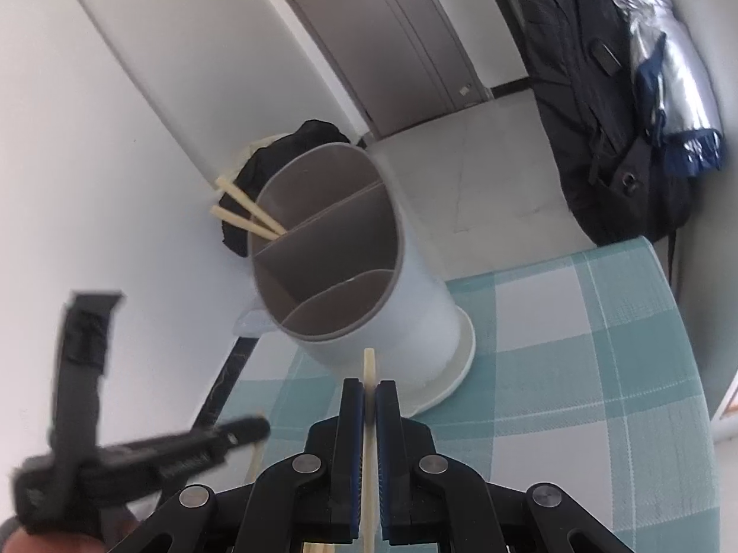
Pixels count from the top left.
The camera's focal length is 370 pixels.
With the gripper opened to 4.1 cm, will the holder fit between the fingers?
No.
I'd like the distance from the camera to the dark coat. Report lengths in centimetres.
26.0
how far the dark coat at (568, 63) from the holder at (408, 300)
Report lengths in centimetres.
28.7
